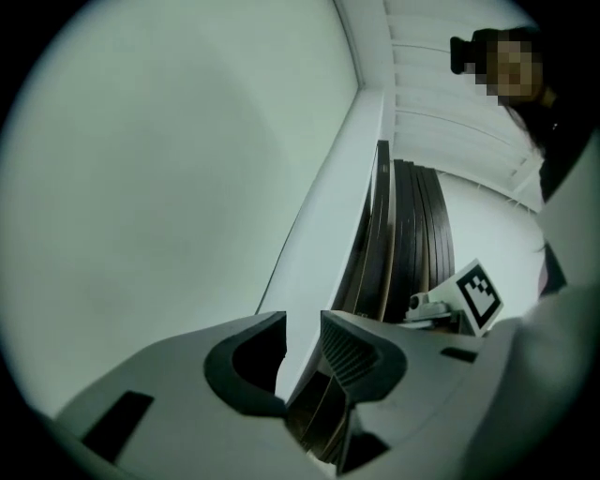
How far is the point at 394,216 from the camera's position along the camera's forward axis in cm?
61.1

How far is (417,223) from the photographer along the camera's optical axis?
0.570 metres

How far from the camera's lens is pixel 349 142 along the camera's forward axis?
0.646m

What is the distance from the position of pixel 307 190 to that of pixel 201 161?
445 millimetres

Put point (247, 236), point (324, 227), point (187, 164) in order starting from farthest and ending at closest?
1. point (324, 227)
2. point (247, 236)
3. point (187, 164)

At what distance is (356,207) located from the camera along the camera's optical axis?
531mm

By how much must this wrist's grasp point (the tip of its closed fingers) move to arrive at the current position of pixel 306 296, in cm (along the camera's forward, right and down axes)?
(39.5, 1.2, 15.4)

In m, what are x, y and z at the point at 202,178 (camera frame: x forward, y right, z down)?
(0.291, -0.243, -0.155)

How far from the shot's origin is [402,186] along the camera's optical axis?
0.648 m

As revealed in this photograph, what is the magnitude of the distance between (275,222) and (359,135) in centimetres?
67.1

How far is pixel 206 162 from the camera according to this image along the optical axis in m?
0.288

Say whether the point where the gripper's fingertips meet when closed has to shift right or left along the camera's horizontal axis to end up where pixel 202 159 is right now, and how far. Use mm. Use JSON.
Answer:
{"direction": "left", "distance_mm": 249}

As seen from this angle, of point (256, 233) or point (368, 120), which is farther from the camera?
point (368, 120)

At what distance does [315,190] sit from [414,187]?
1.831ft

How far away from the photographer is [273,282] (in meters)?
0.566

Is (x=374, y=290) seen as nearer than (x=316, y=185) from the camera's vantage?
Yes

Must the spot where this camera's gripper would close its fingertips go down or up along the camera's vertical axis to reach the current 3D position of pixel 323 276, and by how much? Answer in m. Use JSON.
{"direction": "down", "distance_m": 0.075}

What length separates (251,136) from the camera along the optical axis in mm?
360

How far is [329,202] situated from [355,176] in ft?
0.562

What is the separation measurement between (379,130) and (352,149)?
245 mm

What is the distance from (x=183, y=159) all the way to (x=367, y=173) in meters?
0.658

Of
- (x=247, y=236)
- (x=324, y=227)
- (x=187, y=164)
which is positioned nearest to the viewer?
(x=187, y=164)

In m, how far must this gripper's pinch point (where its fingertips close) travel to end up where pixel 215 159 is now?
0.400

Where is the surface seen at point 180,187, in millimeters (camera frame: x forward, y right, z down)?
(256, -276, -125)

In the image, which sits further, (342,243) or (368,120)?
(368,120)

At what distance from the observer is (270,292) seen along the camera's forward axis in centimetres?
55.9

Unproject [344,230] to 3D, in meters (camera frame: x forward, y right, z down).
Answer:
(0.524, 0.167, -0.042)
